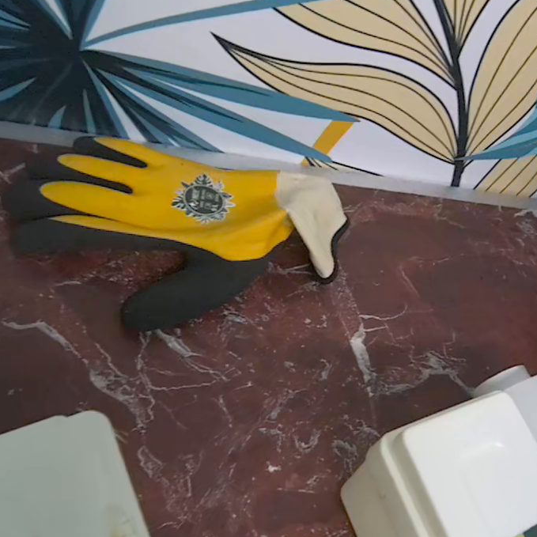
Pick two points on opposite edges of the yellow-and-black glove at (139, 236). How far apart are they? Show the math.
True span ≈ 21.8 cm
Edge pixels: (7, 212), (335, 273)
Span in pixels = √((335 − 7)² + (273 − 212)²) = 334 px
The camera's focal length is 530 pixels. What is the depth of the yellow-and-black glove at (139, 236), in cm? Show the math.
Depth = focal length × true span ÷ span in pixels = 530 × 21.8 ÷ 334 = 34.6 cm
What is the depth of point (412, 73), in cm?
44.2
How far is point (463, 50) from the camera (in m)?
0.433
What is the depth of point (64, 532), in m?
0.187
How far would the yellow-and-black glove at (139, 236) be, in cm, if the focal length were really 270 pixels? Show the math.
Depth = focal length × true span ÷ span in pixels = 270 × 21.8 ÷ 334 = 17.6 cm
